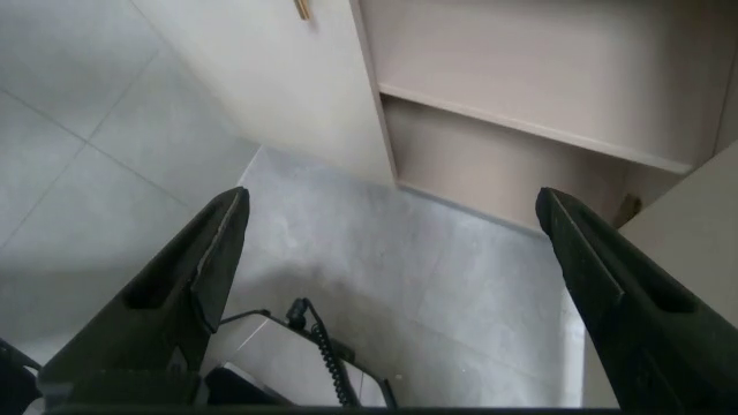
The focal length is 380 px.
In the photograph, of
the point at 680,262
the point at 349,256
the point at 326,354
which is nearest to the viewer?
the point at 680,262

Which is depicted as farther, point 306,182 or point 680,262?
point 306,182

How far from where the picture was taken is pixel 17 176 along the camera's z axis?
599mm

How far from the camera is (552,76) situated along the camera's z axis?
0.482 m

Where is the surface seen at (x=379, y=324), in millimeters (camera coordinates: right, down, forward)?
(26, 248, 798)

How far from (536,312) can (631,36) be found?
1.633 ft

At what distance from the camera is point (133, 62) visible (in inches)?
27.33

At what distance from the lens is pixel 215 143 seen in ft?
2.878

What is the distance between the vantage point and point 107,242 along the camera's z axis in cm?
76.6

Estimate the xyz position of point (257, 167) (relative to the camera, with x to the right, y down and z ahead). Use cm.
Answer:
(-28.5, -10.2, 97.7)

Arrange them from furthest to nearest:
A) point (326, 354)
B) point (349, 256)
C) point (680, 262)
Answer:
point (349, 256) → point (326, 354) → point (680, 262)

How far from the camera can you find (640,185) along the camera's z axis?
1.953 feet

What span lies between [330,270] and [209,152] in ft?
1.282

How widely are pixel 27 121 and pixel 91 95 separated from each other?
0.107 metres

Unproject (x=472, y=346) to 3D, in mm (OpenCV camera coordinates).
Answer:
(207, 276, 745)

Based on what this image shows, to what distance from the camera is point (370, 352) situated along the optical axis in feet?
2.585

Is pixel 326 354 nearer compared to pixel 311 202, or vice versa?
pixel 326 354

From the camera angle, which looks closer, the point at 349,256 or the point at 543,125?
the point at 543,125

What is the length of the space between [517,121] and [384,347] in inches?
20.81

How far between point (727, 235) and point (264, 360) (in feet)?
2.045

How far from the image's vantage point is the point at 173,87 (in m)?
0.755

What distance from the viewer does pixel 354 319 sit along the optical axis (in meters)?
0.812

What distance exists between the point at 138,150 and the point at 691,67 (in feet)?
3.014
